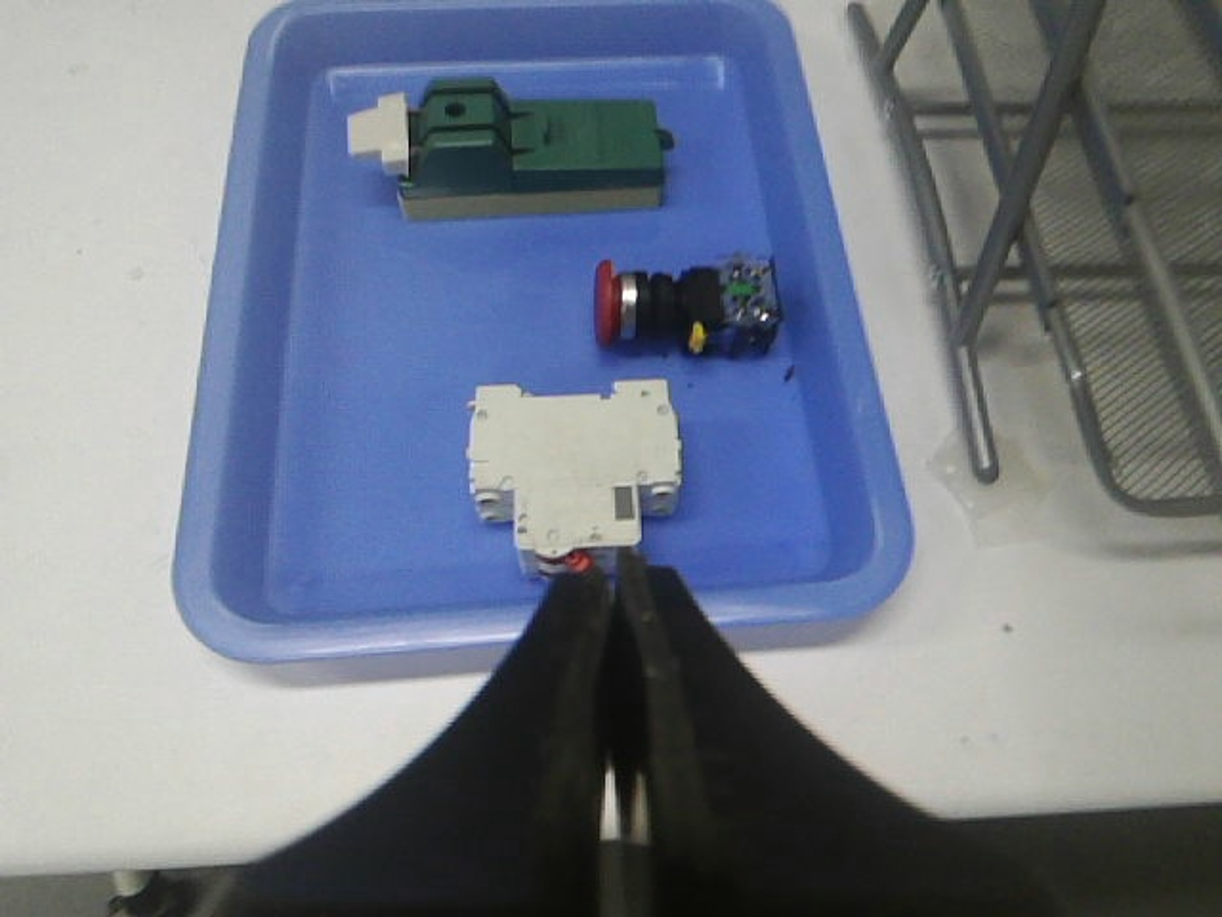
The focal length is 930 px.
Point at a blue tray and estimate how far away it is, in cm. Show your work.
Pixel: (333, 539)
Endpoints: (205, 338), (852, 289)
Size in the image = √((852 - 205)² + (338 - 289)²) = 649 px
True size ≈ 26.2 cm
Depth = focal length · true size / size in the image = 930 · 26.2 / 649 = 37.5 cm
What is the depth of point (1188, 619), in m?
0.351
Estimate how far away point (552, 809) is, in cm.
6.8
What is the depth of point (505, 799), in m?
0.068
